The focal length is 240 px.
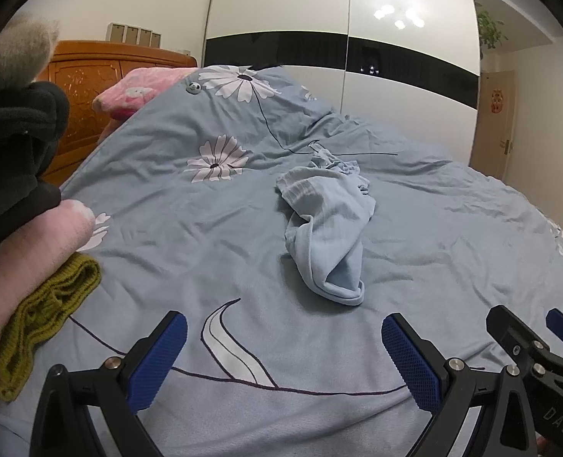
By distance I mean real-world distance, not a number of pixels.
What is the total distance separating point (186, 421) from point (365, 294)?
0.602ft

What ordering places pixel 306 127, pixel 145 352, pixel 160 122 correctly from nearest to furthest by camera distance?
pixel 145 352 → pixel 160 122 → pixel 306 127

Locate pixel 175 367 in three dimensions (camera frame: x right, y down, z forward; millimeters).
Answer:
(-75, 97, 134)

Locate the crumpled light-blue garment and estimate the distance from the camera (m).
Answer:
[328,227], 0.223 m

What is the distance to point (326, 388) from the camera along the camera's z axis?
0.129 meters

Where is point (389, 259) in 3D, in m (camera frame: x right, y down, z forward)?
(0.124, 0.035, 0.248)

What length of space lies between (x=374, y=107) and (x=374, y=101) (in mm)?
39

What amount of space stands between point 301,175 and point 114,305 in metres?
0.282

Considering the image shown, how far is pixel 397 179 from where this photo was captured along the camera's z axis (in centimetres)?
52.6

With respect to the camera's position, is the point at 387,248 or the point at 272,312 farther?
the point at 387,248

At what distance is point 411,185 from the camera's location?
1.635 feet

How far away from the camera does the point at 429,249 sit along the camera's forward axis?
0.265 meters

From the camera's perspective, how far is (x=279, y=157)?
586mm

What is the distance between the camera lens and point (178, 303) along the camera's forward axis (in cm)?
18.8

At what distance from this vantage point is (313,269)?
0.194m

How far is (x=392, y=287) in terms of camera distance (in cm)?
21.2

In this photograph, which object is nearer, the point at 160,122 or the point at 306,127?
the point at 160,122

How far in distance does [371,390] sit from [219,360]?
4.27 inches
